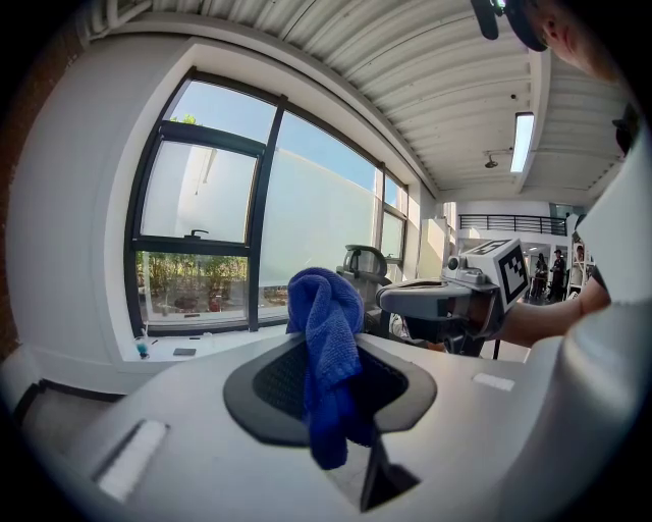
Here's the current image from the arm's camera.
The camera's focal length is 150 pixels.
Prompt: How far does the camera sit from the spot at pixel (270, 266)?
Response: Approx. 1.312m.

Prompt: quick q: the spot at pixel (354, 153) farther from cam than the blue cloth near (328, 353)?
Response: Yes.

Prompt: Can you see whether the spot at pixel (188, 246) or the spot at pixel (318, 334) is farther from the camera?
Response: The spot at pixel (188, 246).

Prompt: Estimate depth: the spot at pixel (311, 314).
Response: Approx. 0.092m.

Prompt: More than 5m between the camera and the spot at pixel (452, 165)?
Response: No.

